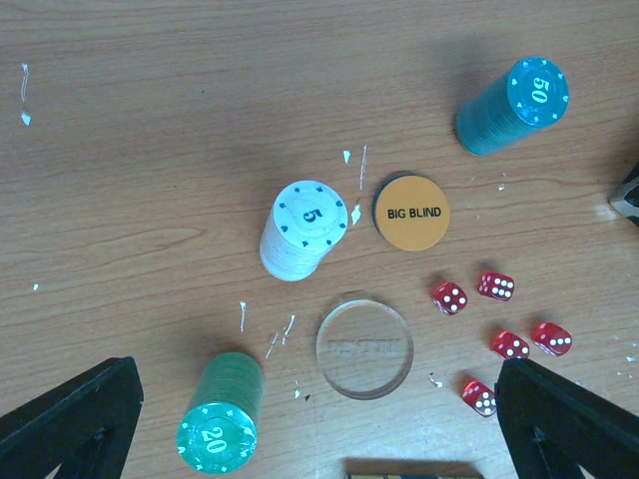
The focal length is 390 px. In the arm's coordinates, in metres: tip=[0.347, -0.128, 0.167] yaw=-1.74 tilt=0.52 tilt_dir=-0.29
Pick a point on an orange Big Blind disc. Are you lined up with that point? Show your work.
Orange Big Blind disc: pixel (411, 212)
Where the gripper would land: (301, 315)
Offset right in the image: about 0.070 m
Offset up in the image: about 0.066 m
Image right, in the arm's axes = (cos(yaw), sin(yaw)) = (cos(-1.74), sin(-1.74)) = (-0.168, -0.986)
Image up, in the arm's axes = (-sin(yaw), cos(yaw)) = (0.986, -0.168)
Move = offset right * image right + offset up * image up = 0.070 * (-0.168, -0.986) + 0.066 * (0.986, -0.168) = (0.053, -0.080) m
Goal = tip + move = (0.347, -0.128) + (0.053, -0.080) = (0.400, -0.208) m
Length of the move = sqrt(0.053^2 + (-0.080)^2) = 0.096 m
Lined up (within 0.02 m)? 0.096 >= 0.02, so no
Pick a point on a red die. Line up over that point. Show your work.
Red die: pixel (551, 336)
Where the gripper would land: (301, 315)
Offset right in the image: about 0.155 m
Offset up in the image: about -0.013 m
Image right, in the arm's axes = (cos(yaw), sin(yaw)) = (cos(-1.74), sin(-1.74)) = (-0.168, -0.986)
Image up, in the arm's axes = (-sin(yaw), cos(yaw)) = (0.986, -0.168)
Move = offset right * image right + offset up * image up = 0.155 * (-0.168, -0.986) + (-0.013) * (0.986, -0.168) = (-0.039, -0.151) m
Goal = tip + move = (0.347, -0.128) + (-0.039, -0.151) = (0.308, -0.279) m
Length of the move = sqrt((-0.039)^2 + (-0.151)^2) = 0.156 m
Lined up to begin with (within 0.02 m)? 0.156 >= 0.02, so no
